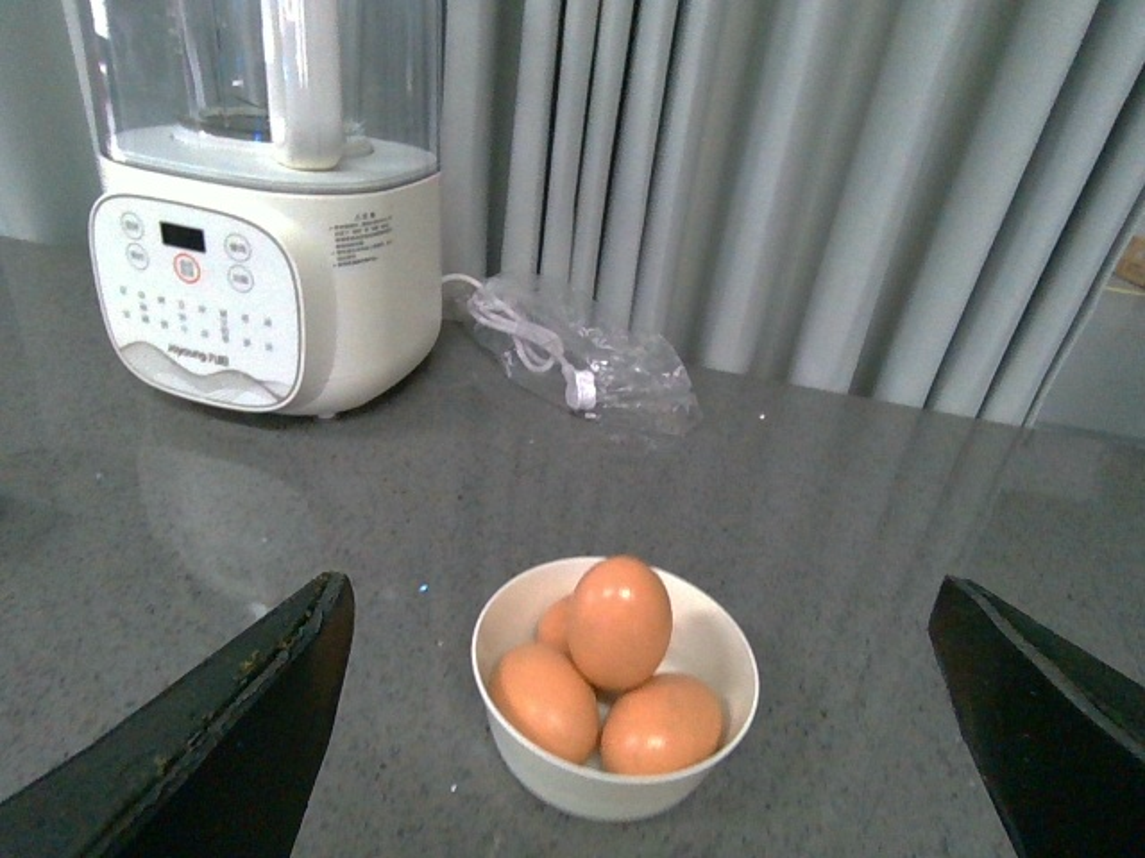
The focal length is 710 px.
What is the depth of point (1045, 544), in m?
0.49
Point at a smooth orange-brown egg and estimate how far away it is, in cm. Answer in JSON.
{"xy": [666, 724], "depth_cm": 26.9}
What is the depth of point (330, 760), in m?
0.28
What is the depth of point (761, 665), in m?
0.36
